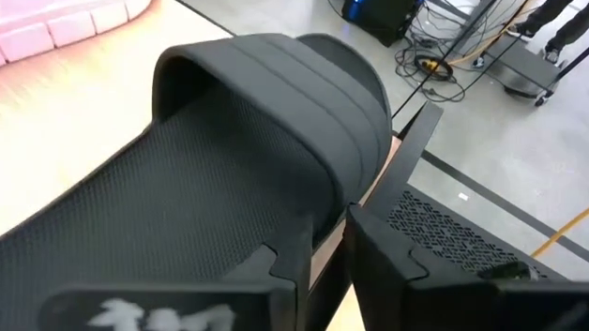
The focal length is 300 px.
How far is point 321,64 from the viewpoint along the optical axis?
129mm

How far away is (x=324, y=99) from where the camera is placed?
113mm

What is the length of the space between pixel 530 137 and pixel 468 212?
0.883 metres

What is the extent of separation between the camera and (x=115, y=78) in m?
0.177

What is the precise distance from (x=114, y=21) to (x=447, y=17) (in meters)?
2.587

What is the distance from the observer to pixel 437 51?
7.092 feet

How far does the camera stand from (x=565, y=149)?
189.6 centimetres

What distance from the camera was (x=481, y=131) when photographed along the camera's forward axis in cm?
182.9

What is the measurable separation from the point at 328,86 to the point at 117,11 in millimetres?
162

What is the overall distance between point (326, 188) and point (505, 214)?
1750mm

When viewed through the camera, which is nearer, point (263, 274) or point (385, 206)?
point (263, 274)

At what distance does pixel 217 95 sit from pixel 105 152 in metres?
0.064

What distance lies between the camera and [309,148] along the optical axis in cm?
9.9

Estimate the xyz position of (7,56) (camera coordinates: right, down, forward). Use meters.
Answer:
(-0.154, -0.058, 0.163)

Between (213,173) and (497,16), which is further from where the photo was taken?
(497,16)

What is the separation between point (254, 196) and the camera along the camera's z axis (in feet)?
0.401

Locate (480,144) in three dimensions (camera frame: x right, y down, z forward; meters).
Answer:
(1.097, -0.122, 1.757)

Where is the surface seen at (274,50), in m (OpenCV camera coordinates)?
(-0.008, -0.047, 0.123)

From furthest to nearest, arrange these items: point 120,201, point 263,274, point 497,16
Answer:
point 497,16 → point 120,201 → point 263,274

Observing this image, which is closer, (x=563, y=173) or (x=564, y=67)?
(x=563, y=173)

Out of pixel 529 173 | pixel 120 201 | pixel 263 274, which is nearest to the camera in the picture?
pixel 263 274

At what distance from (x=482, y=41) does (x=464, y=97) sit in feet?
1.697

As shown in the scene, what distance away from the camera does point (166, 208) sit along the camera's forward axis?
0.114 metres
